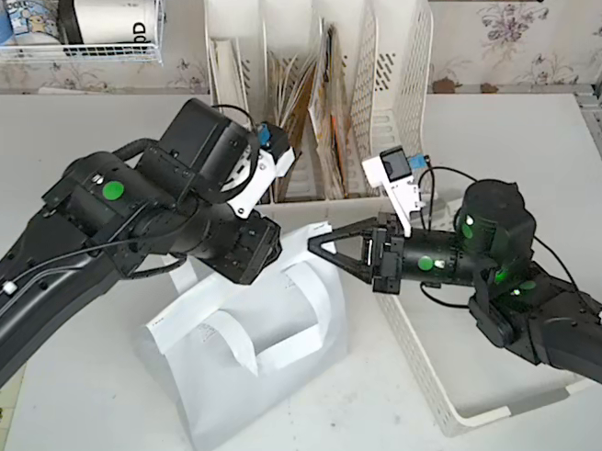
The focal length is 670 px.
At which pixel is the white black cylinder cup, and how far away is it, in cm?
(82, 18), 93.6 cm
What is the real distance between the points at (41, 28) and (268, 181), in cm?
48.5
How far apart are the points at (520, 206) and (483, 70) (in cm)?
65.6
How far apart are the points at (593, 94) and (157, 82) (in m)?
0.818
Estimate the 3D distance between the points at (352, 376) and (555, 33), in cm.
71.3
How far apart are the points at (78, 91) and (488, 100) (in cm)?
75.8
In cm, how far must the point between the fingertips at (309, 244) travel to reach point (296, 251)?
1.7
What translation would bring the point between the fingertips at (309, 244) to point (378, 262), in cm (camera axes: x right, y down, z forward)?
7.0, 1.4, -3.4
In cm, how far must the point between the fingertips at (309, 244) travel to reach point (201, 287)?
13.1
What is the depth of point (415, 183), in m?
0.716
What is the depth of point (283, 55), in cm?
107.6
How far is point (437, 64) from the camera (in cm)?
124.0
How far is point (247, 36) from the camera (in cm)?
102.9
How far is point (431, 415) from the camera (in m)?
0.866
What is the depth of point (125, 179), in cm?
48.4
